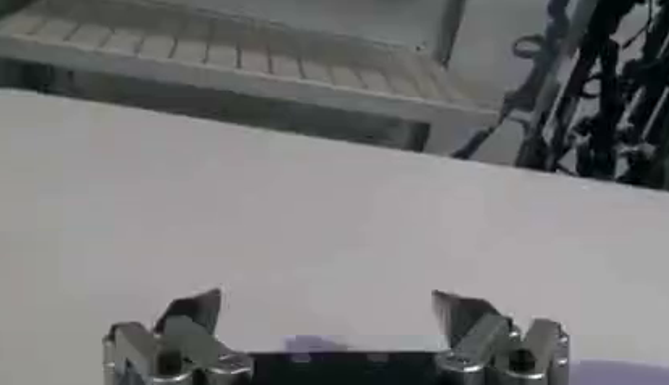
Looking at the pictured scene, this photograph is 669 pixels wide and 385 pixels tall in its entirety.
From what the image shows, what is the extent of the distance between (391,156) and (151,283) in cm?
31.5

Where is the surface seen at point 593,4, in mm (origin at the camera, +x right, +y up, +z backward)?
(398, 291, -836)

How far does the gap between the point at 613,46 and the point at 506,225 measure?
2.726 ft

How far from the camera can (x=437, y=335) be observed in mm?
340

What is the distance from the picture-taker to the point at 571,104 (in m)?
1.141

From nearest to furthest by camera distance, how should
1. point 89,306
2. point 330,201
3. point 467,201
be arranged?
point 89,306 → point 330,201 → point 467,201

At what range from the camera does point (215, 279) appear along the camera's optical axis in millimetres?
335

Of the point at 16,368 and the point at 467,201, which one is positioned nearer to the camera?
the point at 16,368

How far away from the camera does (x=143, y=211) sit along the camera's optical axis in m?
0.377

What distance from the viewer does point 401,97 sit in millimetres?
972

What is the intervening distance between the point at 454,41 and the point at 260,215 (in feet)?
3.296

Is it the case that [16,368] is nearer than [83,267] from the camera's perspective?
Yes

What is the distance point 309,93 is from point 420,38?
0.476m

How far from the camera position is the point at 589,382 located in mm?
334

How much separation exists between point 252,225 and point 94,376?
6.55 inches

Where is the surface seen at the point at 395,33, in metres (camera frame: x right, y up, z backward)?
(0.143, 0.381, -1.274)

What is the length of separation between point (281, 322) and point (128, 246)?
0.372 ft

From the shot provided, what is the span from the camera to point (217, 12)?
3.876 feet

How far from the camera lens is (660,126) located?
124.7 cm

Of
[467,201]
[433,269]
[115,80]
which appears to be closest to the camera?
[433,269]

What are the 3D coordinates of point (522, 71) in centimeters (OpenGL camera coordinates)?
(45.1, 29.1, -130.7)

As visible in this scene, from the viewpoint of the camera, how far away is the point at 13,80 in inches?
38.94
